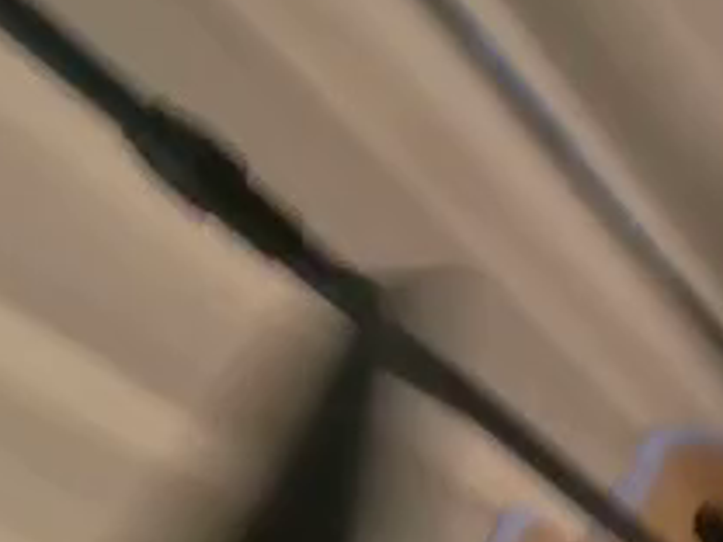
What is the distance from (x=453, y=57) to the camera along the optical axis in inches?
32.81

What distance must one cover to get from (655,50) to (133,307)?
47.1cm

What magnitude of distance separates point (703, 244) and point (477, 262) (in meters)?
0.208

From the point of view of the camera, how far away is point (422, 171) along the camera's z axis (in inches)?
38.32

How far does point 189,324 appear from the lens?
3.299 ft

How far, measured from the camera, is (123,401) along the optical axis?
1.016 meters

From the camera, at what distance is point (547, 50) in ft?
2.747

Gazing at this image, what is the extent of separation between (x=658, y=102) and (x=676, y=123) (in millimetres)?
31

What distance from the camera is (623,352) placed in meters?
1.134

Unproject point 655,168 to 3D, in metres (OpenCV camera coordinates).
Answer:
(0.247, -0.087, 0.943)

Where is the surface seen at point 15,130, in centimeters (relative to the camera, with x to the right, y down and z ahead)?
(-24.2, -9.9, 87.5)

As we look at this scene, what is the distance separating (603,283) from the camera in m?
1.029

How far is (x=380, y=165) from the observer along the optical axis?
3.183 feet

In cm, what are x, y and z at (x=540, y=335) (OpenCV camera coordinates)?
(18.1, 6.4, 113.7)

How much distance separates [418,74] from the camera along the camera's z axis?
2.816 feet
